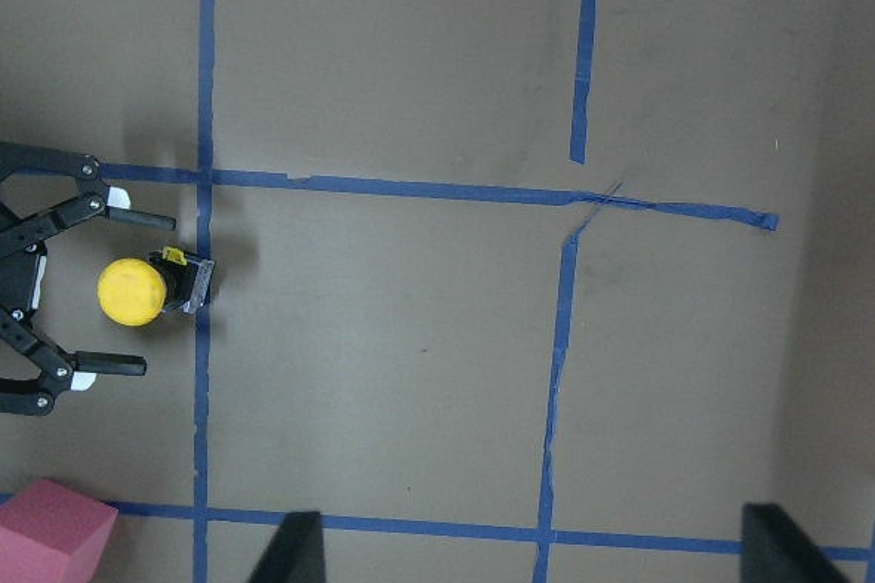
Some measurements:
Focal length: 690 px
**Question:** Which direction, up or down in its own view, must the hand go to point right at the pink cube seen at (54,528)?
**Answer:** Down

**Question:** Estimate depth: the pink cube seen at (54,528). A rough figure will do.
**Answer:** 0.44 meters

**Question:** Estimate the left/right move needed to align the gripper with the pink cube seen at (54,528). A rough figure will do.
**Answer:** Left: 0.29 meters

